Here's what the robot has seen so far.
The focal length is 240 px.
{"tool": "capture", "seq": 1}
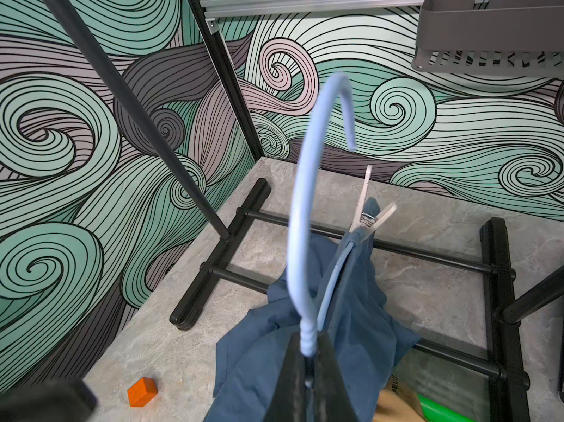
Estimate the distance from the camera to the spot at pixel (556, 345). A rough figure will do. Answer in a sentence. The camera is separated from the spot at pixel (556, 345) by 33 centimetres.
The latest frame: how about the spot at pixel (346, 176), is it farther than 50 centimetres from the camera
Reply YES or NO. YES
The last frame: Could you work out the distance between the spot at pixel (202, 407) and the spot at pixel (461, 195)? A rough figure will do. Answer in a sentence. In the real scene, the spot at pixel (202, 407) and the spot at pixel (461, 195) are separated by 69 centimetres, point to point.
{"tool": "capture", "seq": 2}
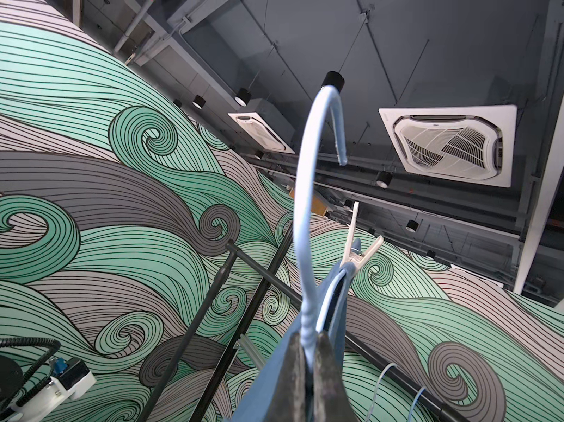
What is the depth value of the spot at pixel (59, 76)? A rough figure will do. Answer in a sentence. Measured from the camera, the spot at pixel (59, 76) is 55 centimetres away.
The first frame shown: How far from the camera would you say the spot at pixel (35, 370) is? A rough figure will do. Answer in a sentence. From the lens, the spot at pixel (35, 370) is about 51 centimetres away.
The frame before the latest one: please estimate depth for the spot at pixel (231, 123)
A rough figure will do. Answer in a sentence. Seen from the camera, the spot at pixel (231, 123) lies at a depth of 73 centimetres.
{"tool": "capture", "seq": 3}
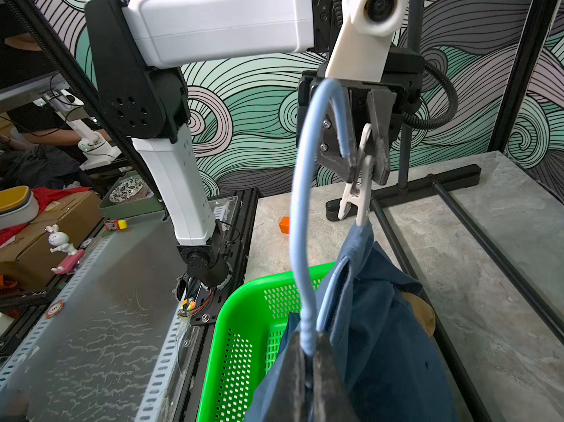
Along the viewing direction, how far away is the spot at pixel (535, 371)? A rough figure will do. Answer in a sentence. The spot at pixel (535, 371) is at a depth of 30 centimetres.
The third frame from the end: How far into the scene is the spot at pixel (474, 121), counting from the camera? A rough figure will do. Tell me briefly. The spot at pixel (474, 121) sits 43 centimetres from the camera.
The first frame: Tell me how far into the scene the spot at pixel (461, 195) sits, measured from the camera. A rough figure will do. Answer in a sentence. Measured from the camera, the spot at pixel (461, 195) is 55 centimetres away.
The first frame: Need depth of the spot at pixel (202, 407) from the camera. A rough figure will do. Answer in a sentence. Along the camera's viewing axis, the spot at pixel (202, 407) is 43 centimetres out.
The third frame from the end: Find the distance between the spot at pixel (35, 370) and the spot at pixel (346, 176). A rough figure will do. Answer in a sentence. As the crow flies, the spot at pixel (35, 370) to the spot at pixel (346, 176) is 77 centimetres.
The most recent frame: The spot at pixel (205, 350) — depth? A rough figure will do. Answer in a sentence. In camera coordinates, the spot at pixel (205, 350) has a depth of 47 centimetres.
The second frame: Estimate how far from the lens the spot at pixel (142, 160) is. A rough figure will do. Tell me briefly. The depth of the spot at pixel (142, 160) is 67 centimetres.
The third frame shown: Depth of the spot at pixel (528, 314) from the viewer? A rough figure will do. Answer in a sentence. The z-distance from the camera to the spot at pixel (528, 314) is 34 centimetres.
